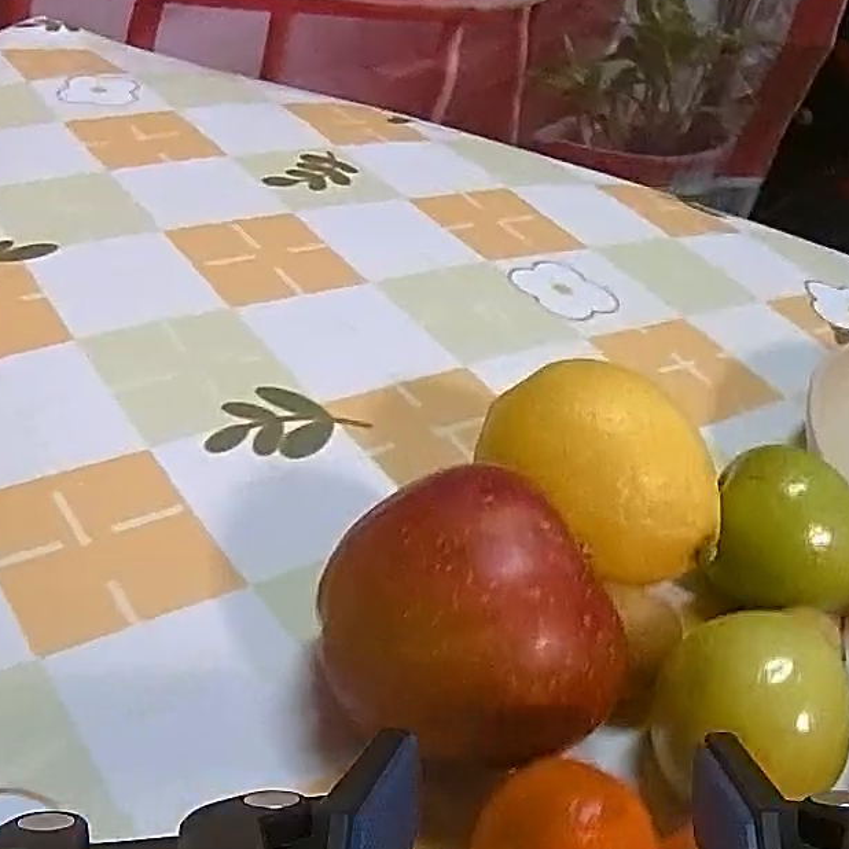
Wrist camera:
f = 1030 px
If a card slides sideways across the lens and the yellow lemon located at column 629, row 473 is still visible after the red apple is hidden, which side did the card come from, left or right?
Left

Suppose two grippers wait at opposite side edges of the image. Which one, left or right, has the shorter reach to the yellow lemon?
Right

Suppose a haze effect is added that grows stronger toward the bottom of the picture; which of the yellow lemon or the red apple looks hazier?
The red apple

